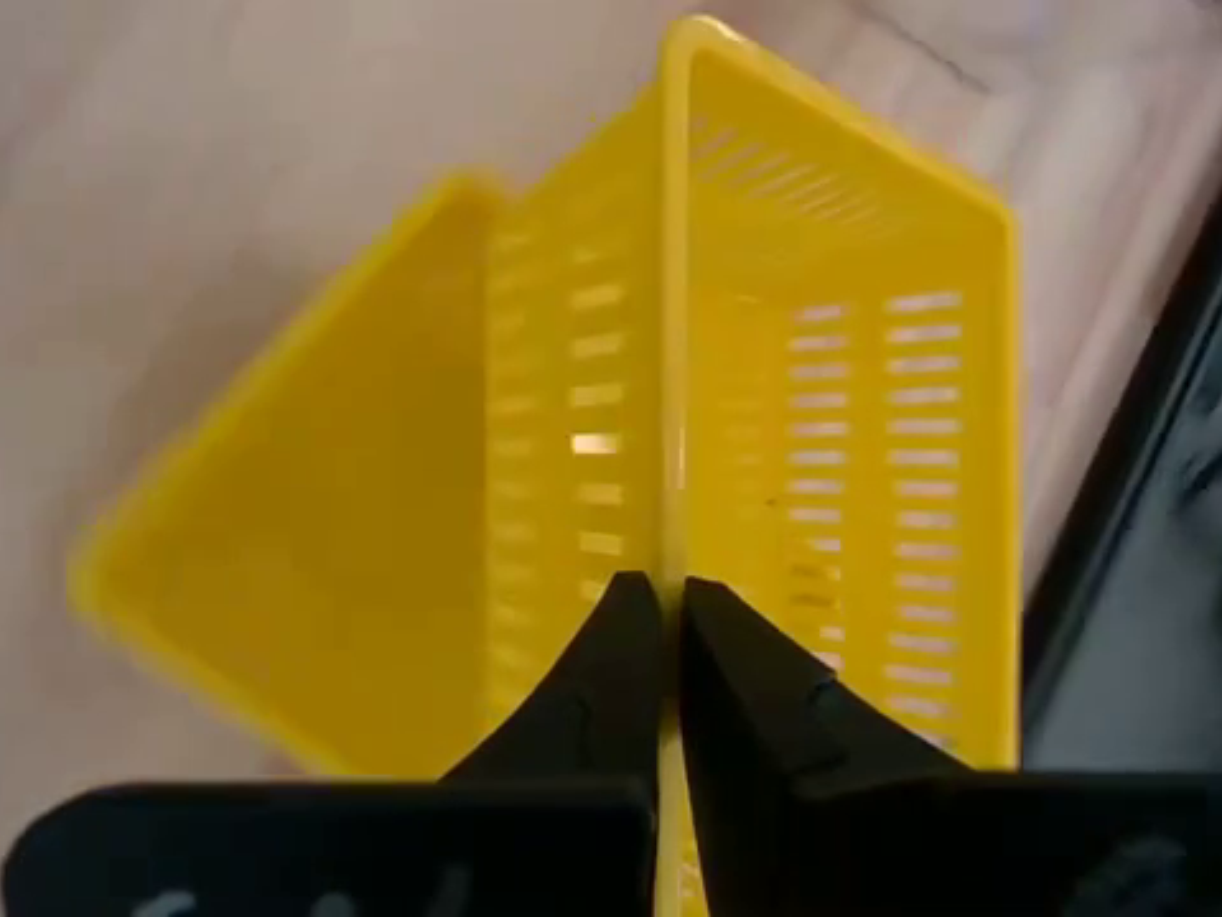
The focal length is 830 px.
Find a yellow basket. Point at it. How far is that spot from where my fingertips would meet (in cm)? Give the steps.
Where the fingertips would meet: pixel (668, 605), depth ≈ 10.9 cm
Yellow basket: pixel (660, 370), depth ≈ 11.1 cm
Forward = object depth - fingertip depth = 11.1 - 10.9 = 0.2 cm
Right of the fingertips ≈ -0.1 cm
Down from the fingertips ≈ -3.1 cm
Straight-line distance = sqrt(forward^2 + right^2 + down^2) = sqrt(0.2^2 + (-0.1)^2 + (-3.1)^2) = 3.1 cm
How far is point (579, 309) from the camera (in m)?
0.137
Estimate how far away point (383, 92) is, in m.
0.223
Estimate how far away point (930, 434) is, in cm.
18.8
